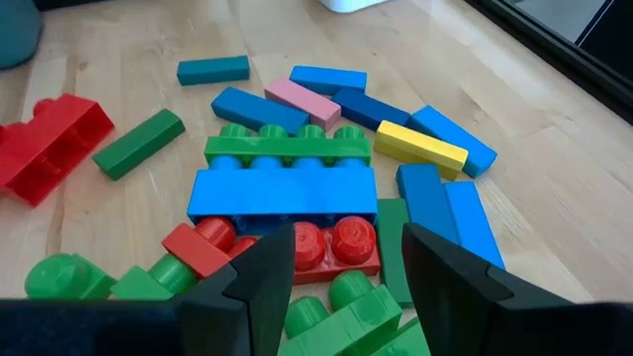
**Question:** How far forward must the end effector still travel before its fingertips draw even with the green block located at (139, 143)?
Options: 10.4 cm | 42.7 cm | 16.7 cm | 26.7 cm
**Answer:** 16.7 cm

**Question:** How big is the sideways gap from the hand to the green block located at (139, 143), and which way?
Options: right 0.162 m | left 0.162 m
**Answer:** left 0.162 m

